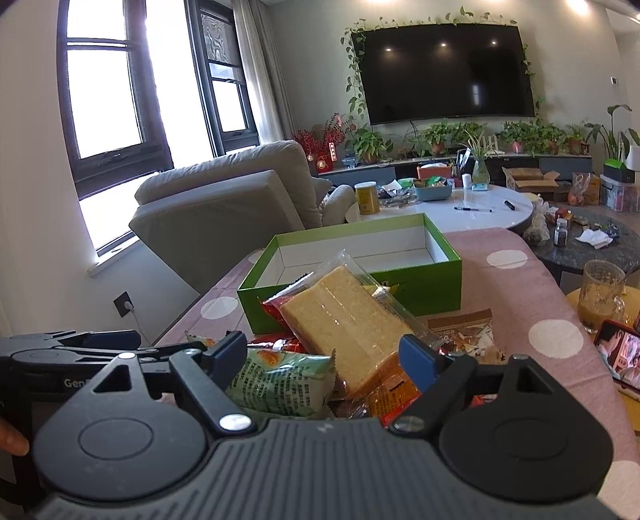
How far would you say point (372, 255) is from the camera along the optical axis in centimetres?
53.4

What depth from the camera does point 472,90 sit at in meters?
2.048

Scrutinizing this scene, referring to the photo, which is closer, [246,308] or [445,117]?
[246,308]

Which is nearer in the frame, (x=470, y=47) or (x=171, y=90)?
(x=171, y=90)

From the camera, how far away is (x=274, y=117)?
2.290 metres

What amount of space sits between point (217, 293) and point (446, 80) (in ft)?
8.587

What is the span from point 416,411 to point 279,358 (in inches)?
6.58

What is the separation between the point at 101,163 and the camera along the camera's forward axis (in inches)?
39.77

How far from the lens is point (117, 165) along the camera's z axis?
1.106 m

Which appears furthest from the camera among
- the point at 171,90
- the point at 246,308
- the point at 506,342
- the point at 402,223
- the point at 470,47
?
the point at 470,47

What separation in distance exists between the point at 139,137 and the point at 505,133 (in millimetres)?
2795

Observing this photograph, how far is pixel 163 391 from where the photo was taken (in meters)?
0.078

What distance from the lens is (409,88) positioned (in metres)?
2.191

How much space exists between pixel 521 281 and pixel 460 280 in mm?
126

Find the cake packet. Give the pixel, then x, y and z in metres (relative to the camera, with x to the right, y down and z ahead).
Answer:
(340, 320), at (0.015, 0.045, 0.244)

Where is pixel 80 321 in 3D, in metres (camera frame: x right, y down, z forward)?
(-0.919, 0.208, 0.838)

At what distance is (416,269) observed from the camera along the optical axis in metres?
0.323

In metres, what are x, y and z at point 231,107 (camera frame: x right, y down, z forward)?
(-0.752, -1.315, 2.123)
